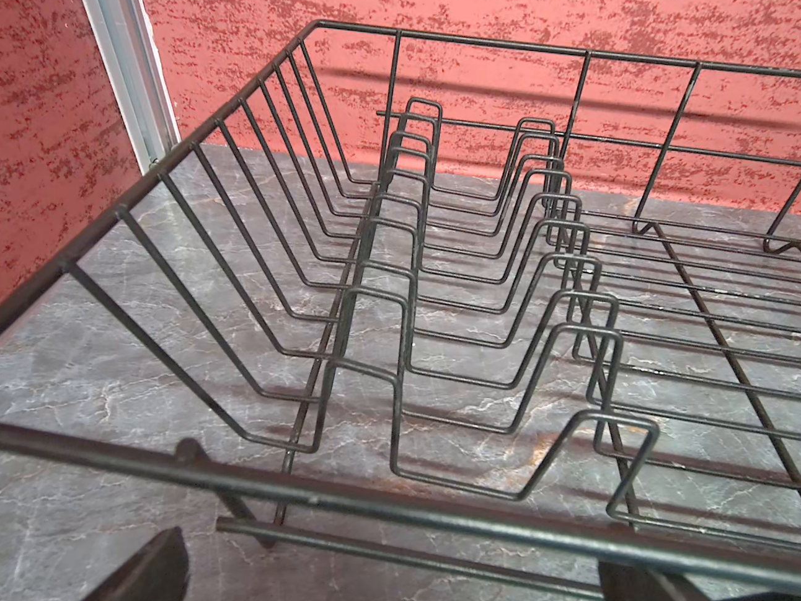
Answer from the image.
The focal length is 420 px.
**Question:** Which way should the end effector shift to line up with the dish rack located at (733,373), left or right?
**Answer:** Easy: right.

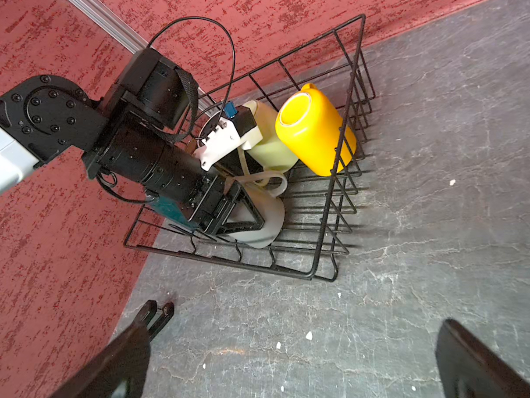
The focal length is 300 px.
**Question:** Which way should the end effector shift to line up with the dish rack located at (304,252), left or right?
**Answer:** Easy: right.

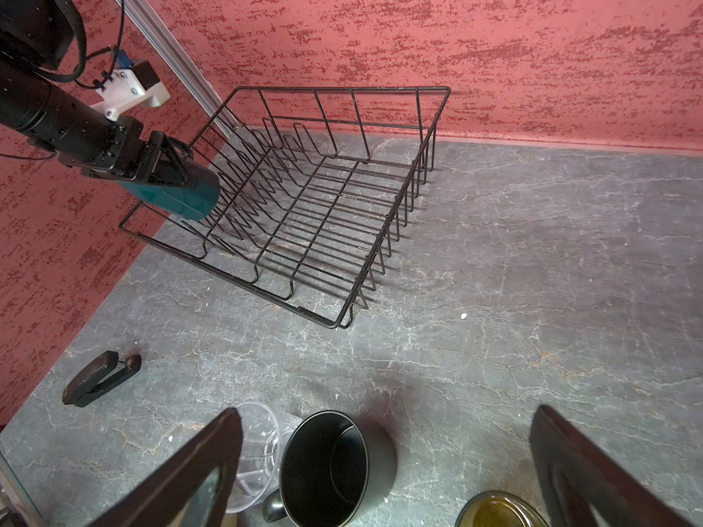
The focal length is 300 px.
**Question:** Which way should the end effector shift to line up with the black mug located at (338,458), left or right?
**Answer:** Easy: left.

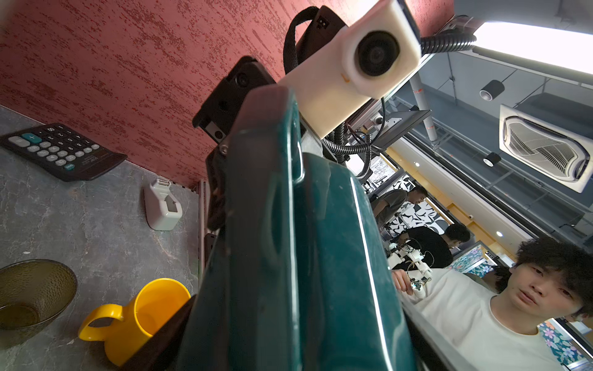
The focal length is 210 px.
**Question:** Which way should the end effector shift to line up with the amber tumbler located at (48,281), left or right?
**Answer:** Easy: left.

